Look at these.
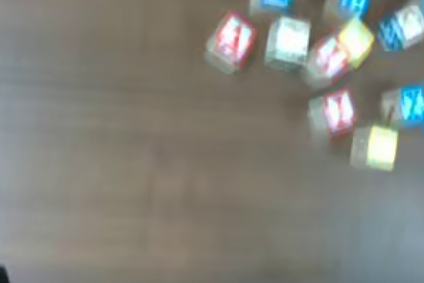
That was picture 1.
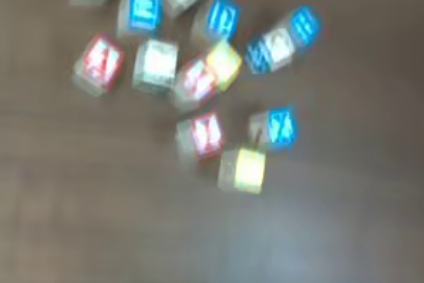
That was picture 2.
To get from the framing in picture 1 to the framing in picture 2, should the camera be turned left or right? Right.
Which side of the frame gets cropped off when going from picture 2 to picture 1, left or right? Right.
